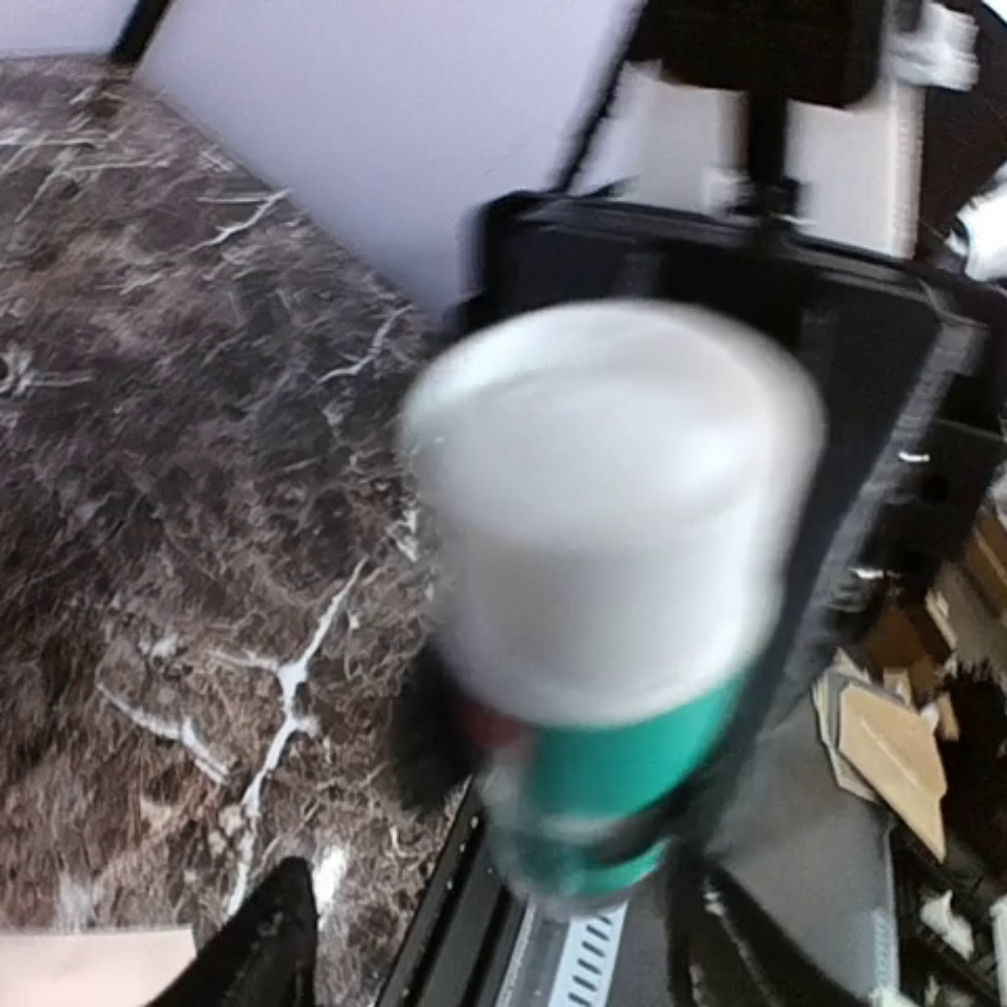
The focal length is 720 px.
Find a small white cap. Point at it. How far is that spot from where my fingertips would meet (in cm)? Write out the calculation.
Where the fingertips would meet: at (497, 888), depth ≈ 9.2 cm
Small white cap: at (611, 452), depth ≈ 3.7 cm
Forward = object depth - fingertip depth = 3.7 - 9.2 = -5.5 cm
Right of the fingertips ≈ 0.4 cm
Down from the fingertips ≈ -5.7 cm
Total distance = √(forward² + right² + down²) = √((-5.5)² + 0.4² + (-5.7)²) = 7.9 cm
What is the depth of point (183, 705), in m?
0.297
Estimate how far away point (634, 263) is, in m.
0.099
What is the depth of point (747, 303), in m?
0.096
